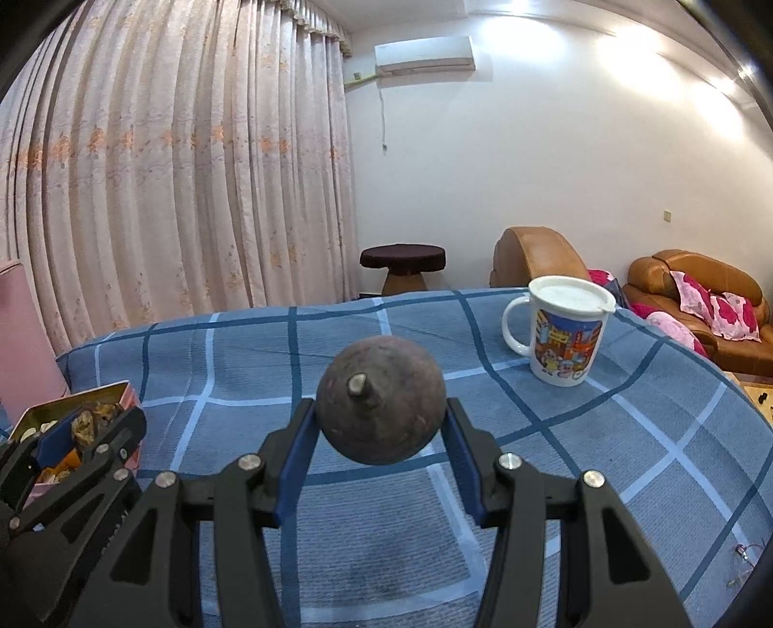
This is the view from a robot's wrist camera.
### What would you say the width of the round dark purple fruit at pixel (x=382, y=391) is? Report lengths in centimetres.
That'd be about 4.5 cm.

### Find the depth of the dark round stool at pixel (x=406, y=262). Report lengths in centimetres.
Approximately 193.9 cm.

